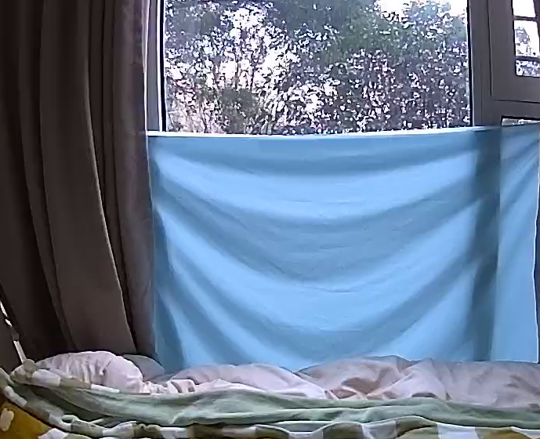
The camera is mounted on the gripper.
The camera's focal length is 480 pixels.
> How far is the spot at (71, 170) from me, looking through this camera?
About 3.9 ft from the camera.
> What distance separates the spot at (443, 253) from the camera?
Somewhere near 4.0 ft.
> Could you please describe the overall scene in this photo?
The photo shows an indoor spot beside a window, with rumpled bedding or blankets in the foreground. A light blue cloth hangs across the lower part of the window, and a dark curtain is drawn to the left. Trees and foliage can be seen outside through the upper glass.
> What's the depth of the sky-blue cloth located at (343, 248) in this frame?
I'd estimate 4.1 ft.
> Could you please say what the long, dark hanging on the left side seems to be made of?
Fabric
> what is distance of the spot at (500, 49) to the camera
The camera is 3.5 ft from the spot at (500, 49).
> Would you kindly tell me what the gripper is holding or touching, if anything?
Nothing that can be seen
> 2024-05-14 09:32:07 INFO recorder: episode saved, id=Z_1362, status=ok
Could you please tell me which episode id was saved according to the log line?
The saved episode id is Z_1362.
